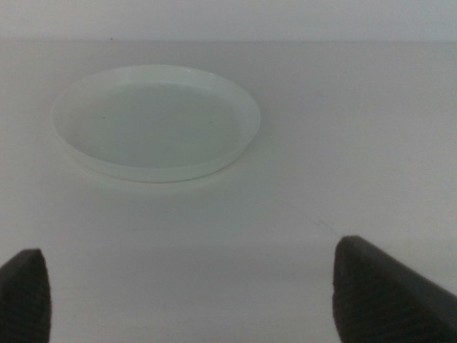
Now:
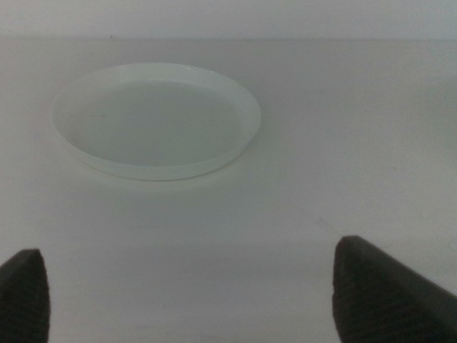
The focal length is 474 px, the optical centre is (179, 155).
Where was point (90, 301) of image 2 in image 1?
[91, 302]
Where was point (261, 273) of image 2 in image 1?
[261, 274]
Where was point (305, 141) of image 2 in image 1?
[305, 142]
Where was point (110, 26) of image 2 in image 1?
[110, 29]
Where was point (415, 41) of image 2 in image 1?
[415, 43]
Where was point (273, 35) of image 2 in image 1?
[272, 37]
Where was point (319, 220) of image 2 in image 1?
[319, 221]
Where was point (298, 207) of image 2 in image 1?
[298, 208]
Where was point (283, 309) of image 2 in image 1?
[284, 310]
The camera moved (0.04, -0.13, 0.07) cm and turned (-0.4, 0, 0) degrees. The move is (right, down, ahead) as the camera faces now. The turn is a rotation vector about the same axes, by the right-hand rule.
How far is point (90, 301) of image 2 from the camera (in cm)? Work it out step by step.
In image 1: (91, 302)
Lens distortion: small
Corrected for the turn = (91, 302) rotated by (0.4, 0, 0) degrees = (91, 298)
Shift in y = 298 − 301 = -3 px, too small to triangulate
Estimated depth ≈ 27.7 cm
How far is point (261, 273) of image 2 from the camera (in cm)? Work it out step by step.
In image 1: (261, 274)
Lens distortion: small
Corrected for the turn = (261, 274) rotated by (0.4, 0, 0) degrees = (261, 270)
Shift in y = 270 − 273 = -3 px, too small to triangulate
Estimated depth ≈ 29.8 cm
